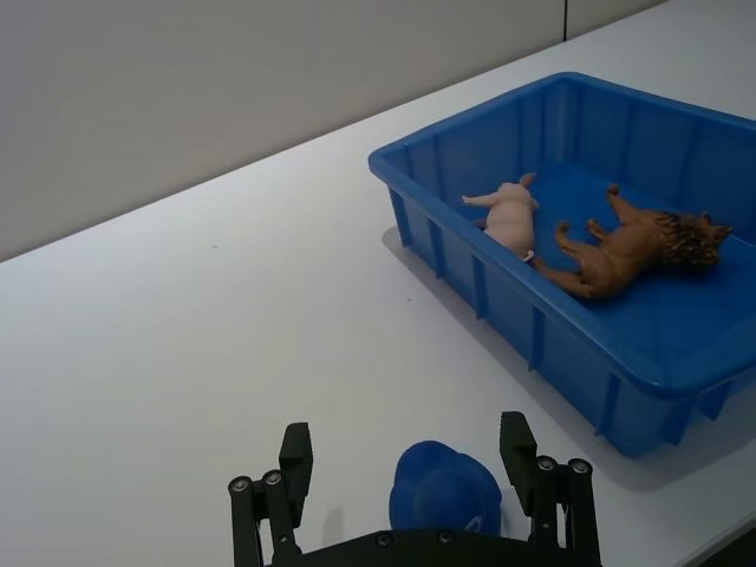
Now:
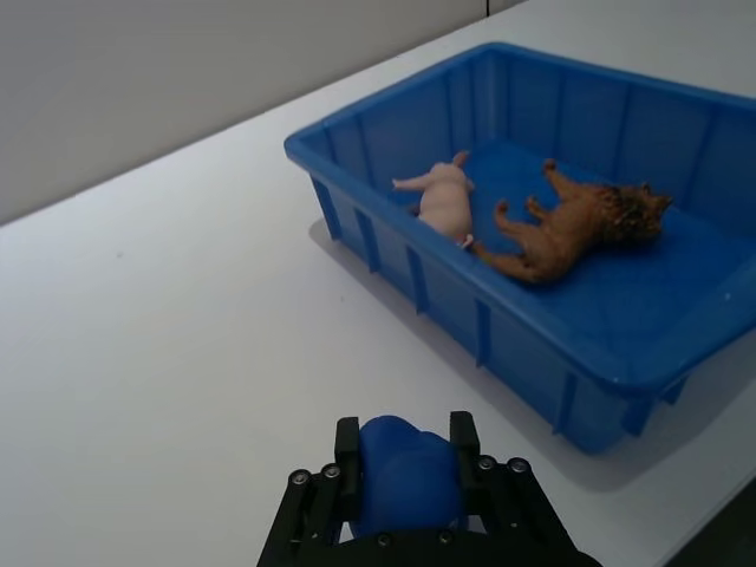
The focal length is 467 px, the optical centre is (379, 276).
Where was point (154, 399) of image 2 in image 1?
[241, 373]
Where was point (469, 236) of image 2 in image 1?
[530, 252]
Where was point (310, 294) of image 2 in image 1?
[380, 294]
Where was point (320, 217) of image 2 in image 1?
[394, 226]
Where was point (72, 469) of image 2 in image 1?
[174, 423]
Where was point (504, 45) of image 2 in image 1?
[578, 75]
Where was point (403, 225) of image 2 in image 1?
[470, 237]
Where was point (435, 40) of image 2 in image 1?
[510, 63]
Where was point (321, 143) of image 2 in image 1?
[401, 159]
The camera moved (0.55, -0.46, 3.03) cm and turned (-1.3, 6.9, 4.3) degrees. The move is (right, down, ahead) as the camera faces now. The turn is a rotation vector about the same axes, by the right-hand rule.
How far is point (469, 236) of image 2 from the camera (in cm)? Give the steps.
Same point in image 1: (530, 252)
Lens distortion: small
Without the rotation = (530, 252) rotated by (1.3, -6.9, -4.3) degrees = (468, 233)
Parallax in y = 233 - 236 = -3 px, too small to triangulate
Depth ≈ 25.7 cm
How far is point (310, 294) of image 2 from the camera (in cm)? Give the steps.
Same point in image 1: (380, 294)
Lens distortion: small
Without the rotation = (380, 294) rotated by (1.3, -6.9, -4.3) degrees = (325, 285)
Parallax in x = 325 - 310 = 15 px
Pixels from centre = 325 - 379 = -54 px
Depth = (focal length × move right - pixels from centre × move ahead) / parallax = (467 × 0.55 - (-54) × 3.03) / 15 = (256.85 - (-163.62)) / 15 = 420.47 / 15 = 28.0 cm
